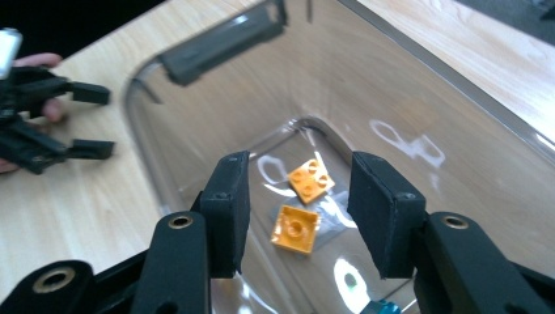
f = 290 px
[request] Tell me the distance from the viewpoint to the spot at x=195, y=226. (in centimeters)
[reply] 6.5 centimeters
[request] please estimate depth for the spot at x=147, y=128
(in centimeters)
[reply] 16.1 centimeters
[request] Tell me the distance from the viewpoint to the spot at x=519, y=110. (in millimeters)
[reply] 275 millimeters
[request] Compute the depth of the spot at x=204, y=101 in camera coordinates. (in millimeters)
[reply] 228 millimeters
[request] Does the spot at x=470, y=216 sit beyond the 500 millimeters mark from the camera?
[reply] no
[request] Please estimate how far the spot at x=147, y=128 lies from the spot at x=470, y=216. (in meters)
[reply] 0.255 meters
